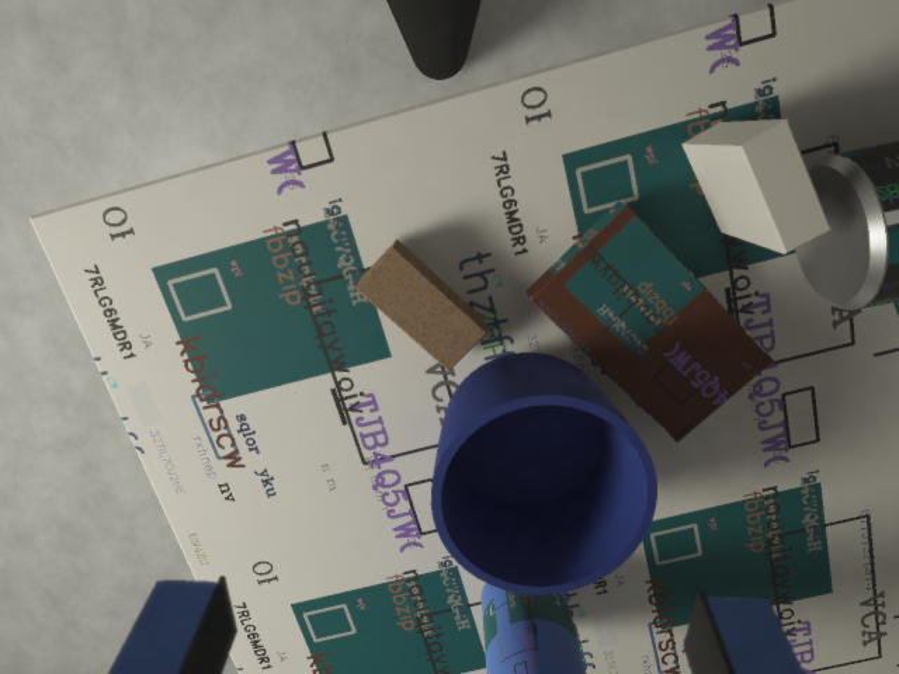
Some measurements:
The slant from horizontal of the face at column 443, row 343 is 0°.
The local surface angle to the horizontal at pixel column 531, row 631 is 90°.
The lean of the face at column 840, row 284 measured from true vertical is 0°.
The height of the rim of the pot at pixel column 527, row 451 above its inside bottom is 6.8cm.
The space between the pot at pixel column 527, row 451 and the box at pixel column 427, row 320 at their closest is 1.4cm.
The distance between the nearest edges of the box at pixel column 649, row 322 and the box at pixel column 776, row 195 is 2.7cm.
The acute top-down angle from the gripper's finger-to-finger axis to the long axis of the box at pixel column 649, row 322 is 43°.
